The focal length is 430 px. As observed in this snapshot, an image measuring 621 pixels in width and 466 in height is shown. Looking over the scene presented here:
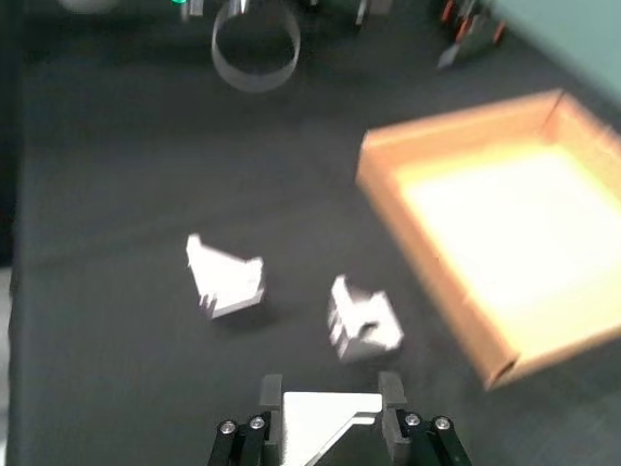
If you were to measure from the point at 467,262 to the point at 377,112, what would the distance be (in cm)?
18.8

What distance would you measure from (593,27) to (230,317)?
2.683ft

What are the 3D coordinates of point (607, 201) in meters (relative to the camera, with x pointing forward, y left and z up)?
(0.375, -0.258, 0.027)

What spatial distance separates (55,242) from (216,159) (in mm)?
146

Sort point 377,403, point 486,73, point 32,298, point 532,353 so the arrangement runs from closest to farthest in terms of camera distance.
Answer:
point 377,403, point 532,353, point 32,298, point 486,73

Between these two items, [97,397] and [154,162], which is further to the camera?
[154,162]

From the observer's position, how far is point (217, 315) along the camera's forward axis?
0.287 m

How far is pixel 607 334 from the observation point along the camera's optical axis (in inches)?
10.45

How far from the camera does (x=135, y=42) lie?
488mm

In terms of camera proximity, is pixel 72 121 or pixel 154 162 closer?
pixel 154 162

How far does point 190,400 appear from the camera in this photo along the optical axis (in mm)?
252

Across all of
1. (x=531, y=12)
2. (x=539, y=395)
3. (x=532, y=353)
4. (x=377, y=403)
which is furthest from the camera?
(x=531, y=12)

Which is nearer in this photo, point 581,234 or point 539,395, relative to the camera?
point 539,395

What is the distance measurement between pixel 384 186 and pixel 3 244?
3.946 feet

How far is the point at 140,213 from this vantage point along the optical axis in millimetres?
337

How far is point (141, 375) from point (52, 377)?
2.13 inches

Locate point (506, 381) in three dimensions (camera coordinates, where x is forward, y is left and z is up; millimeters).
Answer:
(269, -123, -94)

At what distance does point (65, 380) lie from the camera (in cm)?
25.4

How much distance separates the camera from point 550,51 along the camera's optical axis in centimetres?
52.9

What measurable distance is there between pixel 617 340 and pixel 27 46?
0.625 meters

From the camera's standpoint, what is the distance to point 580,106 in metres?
0.459

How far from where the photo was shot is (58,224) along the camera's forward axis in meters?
0.326

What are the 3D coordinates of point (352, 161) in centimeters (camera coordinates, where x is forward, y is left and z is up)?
(38.9, -3.8, 6.5)
